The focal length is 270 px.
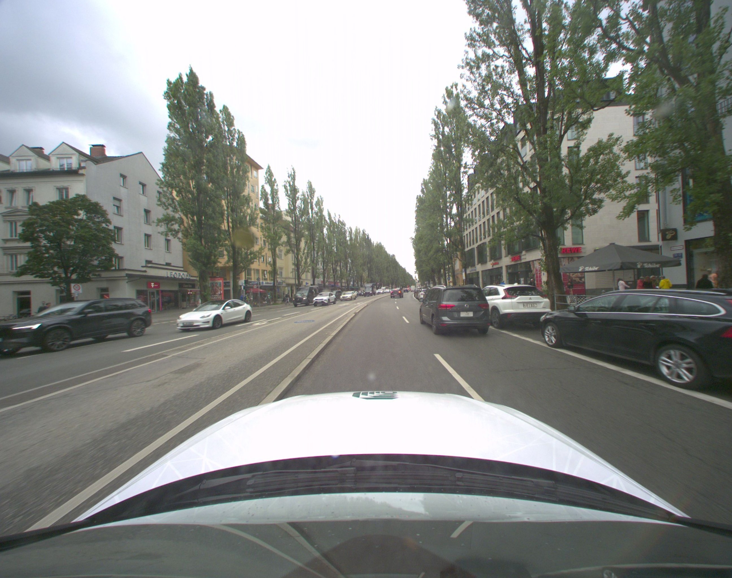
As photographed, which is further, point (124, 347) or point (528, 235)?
point (528, 235)

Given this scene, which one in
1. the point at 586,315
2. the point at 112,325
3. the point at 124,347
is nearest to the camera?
the point at 586,315

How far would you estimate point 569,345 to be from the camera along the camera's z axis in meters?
6.49

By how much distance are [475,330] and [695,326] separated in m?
6.06

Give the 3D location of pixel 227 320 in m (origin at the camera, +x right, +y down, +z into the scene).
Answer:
(-7.50, 1.69, 14.31)

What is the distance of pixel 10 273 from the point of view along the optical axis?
28.0 metres

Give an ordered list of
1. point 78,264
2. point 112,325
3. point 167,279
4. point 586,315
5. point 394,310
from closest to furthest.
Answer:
point 586,315 → point 112,325 → point 394,310 → point 78,264 → point 167,279

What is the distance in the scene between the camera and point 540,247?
15461 millimetres

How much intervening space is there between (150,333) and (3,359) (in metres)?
4.36

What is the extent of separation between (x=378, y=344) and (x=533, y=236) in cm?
1422

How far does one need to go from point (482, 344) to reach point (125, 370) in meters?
8.14

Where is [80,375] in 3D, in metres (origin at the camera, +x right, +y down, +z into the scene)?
(-6.13, 1.83, 5.78)

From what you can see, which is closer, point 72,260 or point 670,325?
point 670,325

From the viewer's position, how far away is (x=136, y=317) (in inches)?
481

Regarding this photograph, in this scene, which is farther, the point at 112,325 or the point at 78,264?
the point at 78,264

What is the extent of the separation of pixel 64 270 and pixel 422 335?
106 ft

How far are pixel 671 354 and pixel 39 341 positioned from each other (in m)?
16.4

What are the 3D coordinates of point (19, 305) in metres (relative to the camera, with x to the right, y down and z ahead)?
(-36.11, 1.85, 28.08)

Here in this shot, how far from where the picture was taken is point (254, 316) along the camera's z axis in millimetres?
17082

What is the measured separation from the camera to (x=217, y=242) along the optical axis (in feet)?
96.2

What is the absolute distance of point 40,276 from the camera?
23.9m

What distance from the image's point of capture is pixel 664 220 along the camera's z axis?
51.4 ft

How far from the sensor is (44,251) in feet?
77.3
